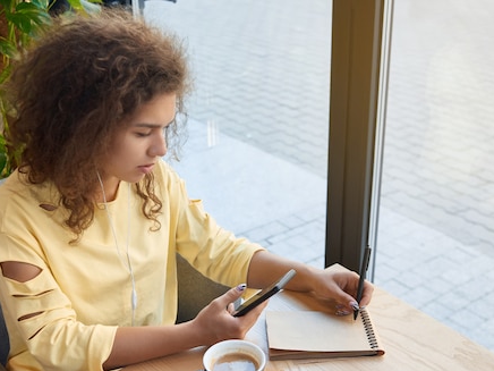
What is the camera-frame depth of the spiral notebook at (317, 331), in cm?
122.3
